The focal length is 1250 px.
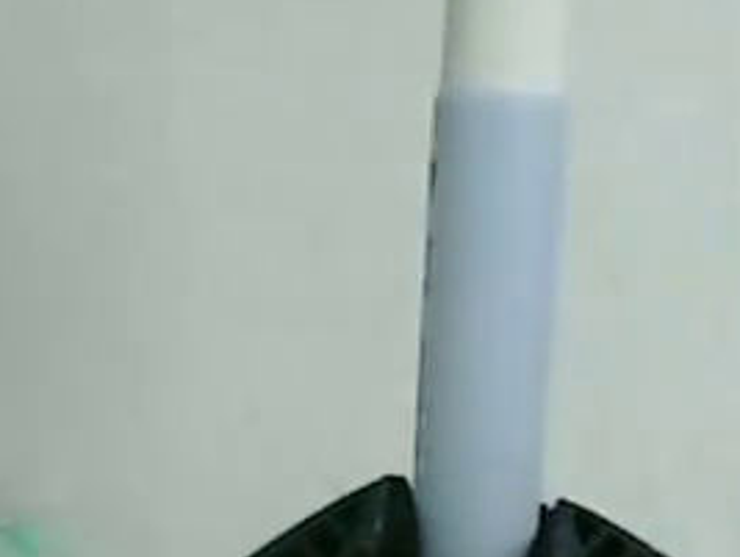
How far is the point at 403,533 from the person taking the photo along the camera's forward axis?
0.129 m

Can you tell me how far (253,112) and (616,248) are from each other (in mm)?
101

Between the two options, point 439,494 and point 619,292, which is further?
point 619,292

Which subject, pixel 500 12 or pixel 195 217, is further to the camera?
pixel 195 217

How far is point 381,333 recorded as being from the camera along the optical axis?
0.321m

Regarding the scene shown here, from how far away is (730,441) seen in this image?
1.007ft

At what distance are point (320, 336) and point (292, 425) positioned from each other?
0.077 ft

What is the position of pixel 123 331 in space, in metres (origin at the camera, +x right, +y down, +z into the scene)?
(-0.062, 0.014, 0.327)

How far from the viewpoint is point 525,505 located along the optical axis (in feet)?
0.426

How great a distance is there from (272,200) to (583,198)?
0.264ft

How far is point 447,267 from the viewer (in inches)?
5.07

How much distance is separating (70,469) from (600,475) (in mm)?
133

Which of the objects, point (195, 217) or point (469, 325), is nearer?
point (469, 325)

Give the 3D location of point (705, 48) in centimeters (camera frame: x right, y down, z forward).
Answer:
(8.8, -6.1, 32.5)

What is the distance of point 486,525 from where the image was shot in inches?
5.06

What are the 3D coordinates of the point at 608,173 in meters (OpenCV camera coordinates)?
(0.062, -0.028, 0.322)

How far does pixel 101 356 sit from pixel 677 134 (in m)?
0.159

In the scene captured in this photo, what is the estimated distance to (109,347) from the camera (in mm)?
327

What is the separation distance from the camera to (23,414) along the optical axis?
32.5 centimetres

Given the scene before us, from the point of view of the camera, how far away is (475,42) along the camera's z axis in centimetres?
12.8

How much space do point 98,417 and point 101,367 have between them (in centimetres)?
1.3
